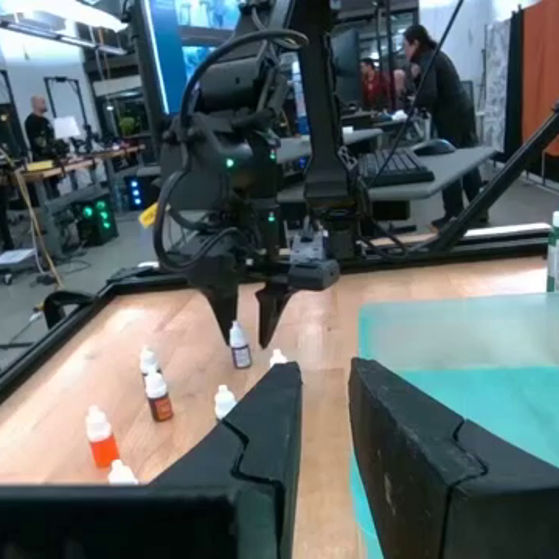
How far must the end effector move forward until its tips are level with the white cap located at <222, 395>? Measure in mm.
The white cap located at <222, 395>: 243 mm.
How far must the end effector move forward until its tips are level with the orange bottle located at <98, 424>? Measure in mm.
The orange bottle located at <98, 424>: 229 mm.
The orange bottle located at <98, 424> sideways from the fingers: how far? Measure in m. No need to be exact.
Should be 0.15 m left.
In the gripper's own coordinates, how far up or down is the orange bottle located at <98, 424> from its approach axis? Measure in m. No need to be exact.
Move the gripper 0.18 m down.
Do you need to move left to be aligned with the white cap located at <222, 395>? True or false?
true
